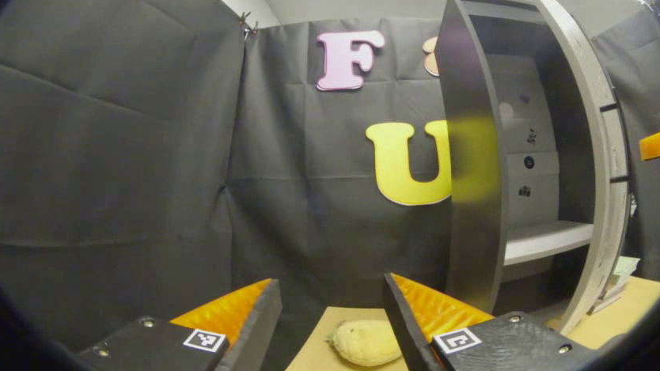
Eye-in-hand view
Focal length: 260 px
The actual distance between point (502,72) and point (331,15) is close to 2.580 m.
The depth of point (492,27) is 0.456 m.
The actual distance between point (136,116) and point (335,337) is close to 0.869 m.
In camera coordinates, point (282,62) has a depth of 0.972 m.
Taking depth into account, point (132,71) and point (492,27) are 1.021 m apart.
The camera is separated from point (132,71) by 0.472 m.
